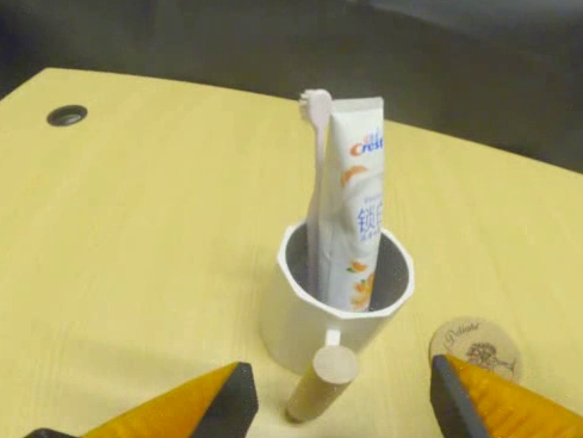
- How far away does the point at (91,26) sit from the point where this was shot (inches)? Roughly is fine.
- 20 inches.
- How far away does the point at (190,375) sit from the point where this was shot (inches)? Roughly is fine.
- 10 inches.
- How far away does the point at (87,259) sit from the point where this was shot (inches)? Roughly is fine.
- 12 inches.
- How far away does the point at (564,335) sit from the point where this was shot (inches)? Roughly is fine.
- 13 inches.
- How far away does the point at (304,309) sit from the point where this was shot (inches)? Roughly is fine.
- 8 inches.
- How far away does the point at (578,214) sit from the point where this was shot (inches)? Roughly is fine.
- 21 inches.
